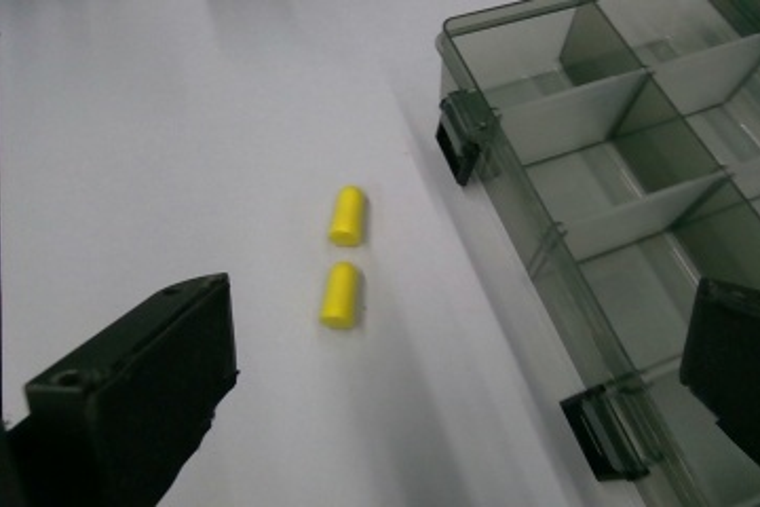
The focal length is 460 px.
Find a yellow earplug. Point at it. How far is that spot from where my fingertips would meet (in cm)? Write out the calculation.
Where the fingertips would meet: at (447, 280), depth: about 11.2 cm
Yellow earplug: at (347, 222), depth: about 17.9 cm
Forward = object depth - fingertip depth = 17.9 - 11.2 = 6.7 cm
Right of the fingertips: about -3.4 cm
Down from the fingertips: about -1.8 cm
Total distance = sqrt(forward^2 + right^2 + down^2) = sqrt(6.7^2 + (-3.4)^2 + (-1.8)^2) = 7.7 cm
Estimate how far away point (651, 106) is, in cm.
17.3
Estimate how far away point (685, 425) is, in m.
0.156
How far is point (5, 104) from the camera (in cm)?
22.3
